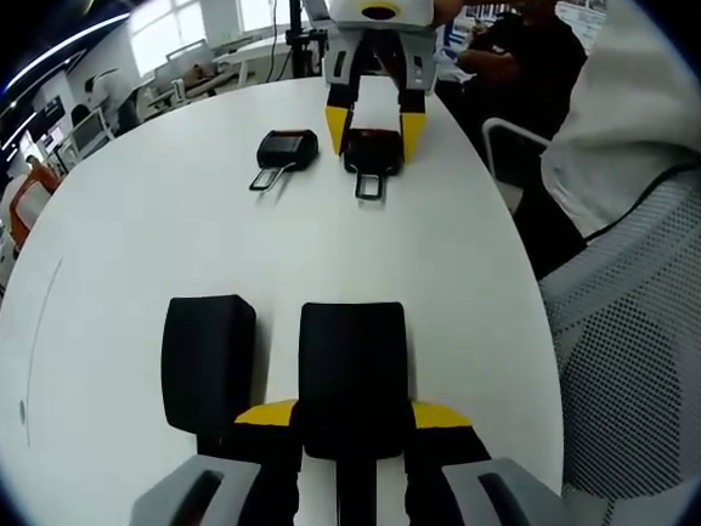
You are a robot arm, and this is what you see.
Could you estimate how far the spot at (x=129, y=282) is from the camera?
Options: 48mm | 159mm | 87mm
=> 159mm
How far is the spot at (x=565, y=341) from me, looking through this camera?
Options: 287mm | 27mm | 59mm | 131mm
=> 131mm
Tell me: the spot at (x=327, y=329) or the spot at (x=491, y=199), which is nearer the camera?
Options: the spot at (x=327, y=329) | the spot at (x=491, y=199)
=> the spot at (x=327, y=329)
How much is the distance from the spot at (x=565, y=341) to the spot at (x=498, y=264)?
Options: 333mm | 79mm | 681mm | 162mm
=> 79mm
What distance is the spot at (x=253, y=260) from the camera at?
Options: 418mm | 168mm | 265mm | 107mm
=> 168mm
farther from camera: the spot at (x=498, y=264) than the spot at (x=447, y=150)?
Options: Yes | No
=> No
